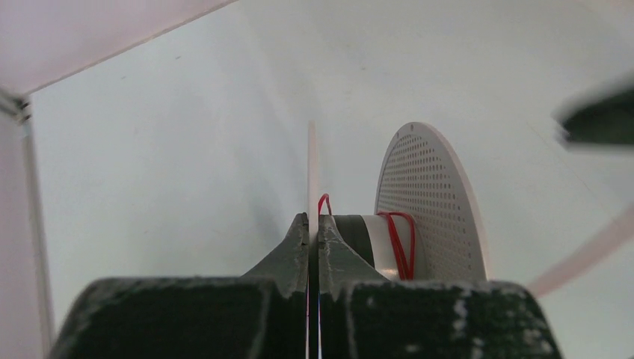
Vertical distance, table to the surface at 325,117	0.0 centimeters.
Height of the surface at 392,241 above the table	22.4 centimeters.
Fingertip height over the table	25.6 centimeters.
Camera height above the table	40.1 centimeters.
